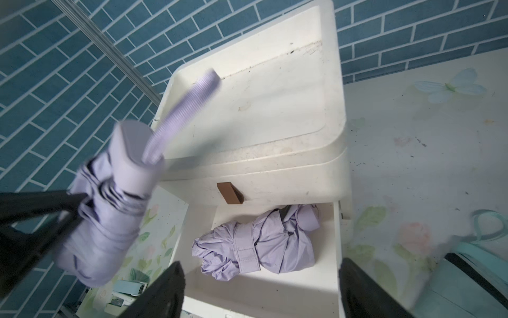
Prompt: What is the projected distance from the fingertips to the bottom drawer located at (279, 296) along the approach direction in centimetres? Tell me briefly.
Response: Something like 8.4cm.

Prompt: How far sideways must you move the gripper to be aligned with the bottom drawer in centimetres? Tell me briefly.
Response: 3.1cm right to line up with the bottom drawer.

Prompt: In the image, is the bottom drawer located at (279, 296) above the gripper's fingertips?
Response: No.

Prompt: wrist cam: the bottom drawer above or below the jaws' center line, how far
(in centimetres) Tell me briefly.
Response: Move 17.6cm down.

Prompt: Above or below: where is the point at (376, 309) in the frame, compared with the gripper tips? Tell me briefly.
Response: The point at (376, 309) appears below the gripper tips in the frame.

